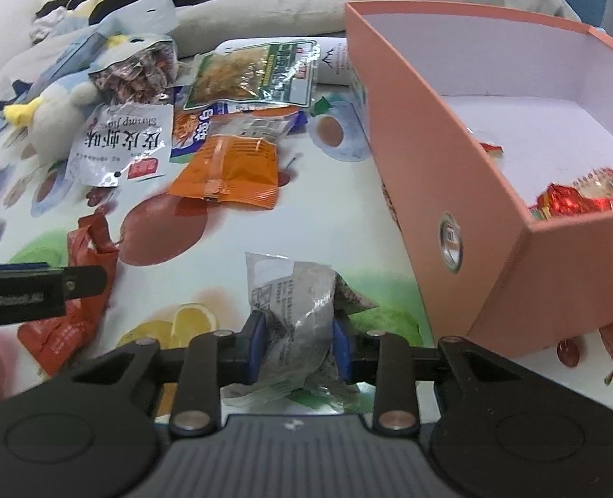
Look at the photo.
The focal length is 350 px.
(1) Estimate, in the real 3D scene, the distance from the spot at pixel (269,454) to the spot at pixel (179,150). [inches] Roughly is fine. Reply in plain English.
Solution: About 13 inches, straight-line.
(2) What's the spatial distance between the spot at pixel (324,249) and the spot at pixel (24,227) in inches? Roughly is fine. Reply in plain English.
Solution: That's roughly 13 inches.
(3) Given the spot at pixel (269,454) and the spot at pixel (24,227), return the one closer to the camera. Reply in plain English.
Solution: That would be the spot at pixel (269,454).
(4) How far would I have to move to get from the spot at pixel (62,443) to the spot at pixel (447,78) in a straight line in inches? Roughly is fine. Reply in plain English.
Solution: ~16 inches
(5) The spot at pixel (62,443) further away than the spot at pixel (179,150)? Yes or no?
Solution: No.
(6) Which is the far one, the spot at pixel (188,470) or the spot at pixel (447,78)? Reply in plain English.
Solution: The spot at pixel (447,78) is farther.
